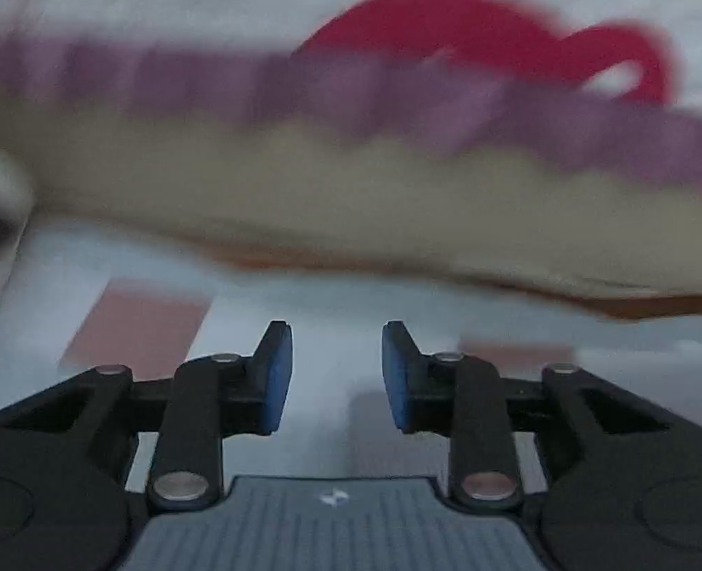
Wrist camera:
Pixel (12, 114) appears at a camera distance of 11.6 in.
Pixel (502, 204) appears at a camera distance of 11.1 in.
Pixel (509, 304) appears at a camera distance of 12.3 in.
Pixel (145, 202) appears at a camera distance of 12.9 in.
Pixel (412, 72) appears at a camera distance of 9.4 in.
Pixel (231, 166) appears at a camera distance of 11.6 in.
